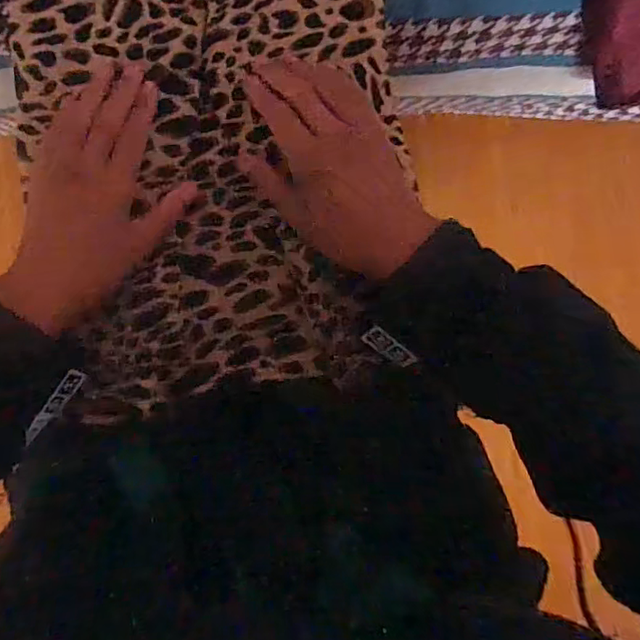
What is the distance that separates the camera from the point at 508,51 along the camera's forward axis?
54.2 centimetres

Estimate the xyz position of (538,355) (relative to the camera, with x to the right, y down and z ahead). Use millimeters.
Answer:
(150, 19, 453)

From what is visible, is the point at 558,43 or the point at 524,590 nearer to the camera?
the point at 524,590

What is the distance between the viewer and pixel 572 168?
1132 millimetres

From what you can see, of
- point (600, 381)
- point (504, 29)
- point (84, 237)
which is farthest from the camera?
point (504, 29)

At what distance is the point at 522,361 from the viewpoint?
18.08 inches

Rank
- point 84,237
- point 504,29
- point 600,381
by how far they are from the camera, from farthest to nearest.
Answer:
1. point 504,29
2. point 600,381
3. point 84,237

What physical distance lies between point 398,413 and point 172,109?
292mm

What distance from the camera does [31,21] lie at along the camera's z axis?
1.218ft

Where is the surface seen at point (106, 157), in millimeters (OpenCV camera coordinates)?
(-154, -115, 388)

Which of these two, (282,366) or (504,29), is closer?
(282,366)

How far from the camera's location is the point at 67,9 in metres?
0.375

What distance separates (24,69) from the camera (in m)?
0.381

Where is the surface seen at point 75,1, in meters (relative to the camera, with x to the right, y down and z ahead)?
(-0.181, -0.236, 0.374)

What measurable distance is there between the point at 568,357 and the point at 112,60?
39.1 cm

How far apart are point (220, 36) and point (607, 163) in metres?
0.934

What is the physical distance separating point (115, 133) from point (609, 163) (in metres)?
1.011

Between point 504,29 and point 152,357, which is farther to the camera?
point 504,29

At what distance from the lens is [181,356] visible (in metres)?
0.436

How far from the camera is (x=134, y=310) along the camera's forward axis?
0.415 meters

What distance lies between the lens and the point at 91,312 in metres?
0.404

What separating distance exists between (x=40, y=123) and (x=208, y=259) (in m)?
0.166
